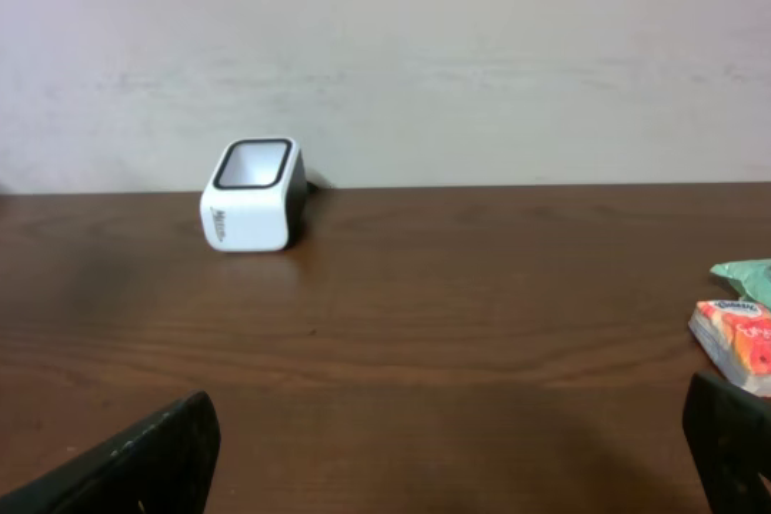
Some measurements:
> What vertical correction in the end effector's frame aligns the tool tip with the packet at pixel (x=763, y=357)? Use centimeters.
11.4 centimeters down
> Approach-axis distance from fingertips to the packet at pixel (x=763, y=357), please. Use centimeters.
17.4 centimeters
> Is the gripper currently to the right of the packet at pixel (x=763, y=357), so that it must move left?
nope
